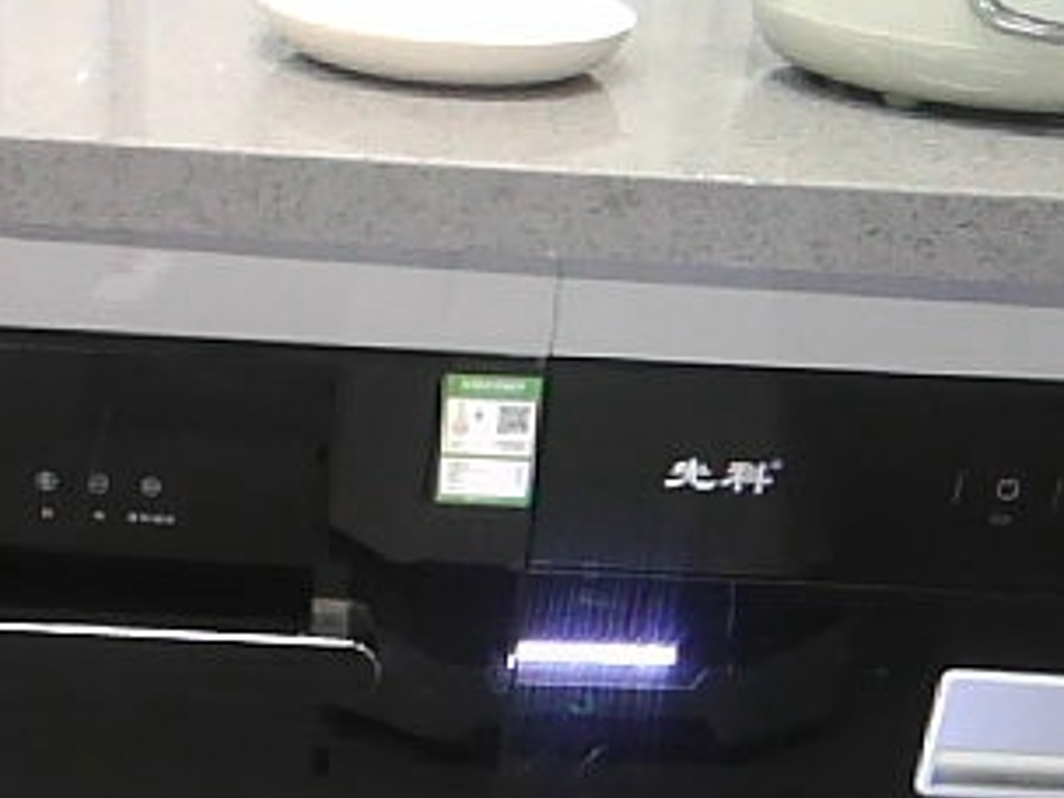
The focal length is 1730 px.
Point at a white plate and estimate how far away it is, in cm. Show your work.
Location: (456, 47)
Edge pixels: (269, 16), (626, 35)
Size in pixels = √((626 − 269)² + (35 − 16)²) = 358 px
True size ≈ 17.5 cm
Depth = focal length × true size ÷ size in pixels = 1730 × 17.5 ÷ 358 = 84.6 cm
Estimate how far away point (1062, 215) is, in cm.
73.8
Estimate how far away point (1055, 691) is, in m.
0.862
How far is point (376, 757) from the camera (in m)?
0.875
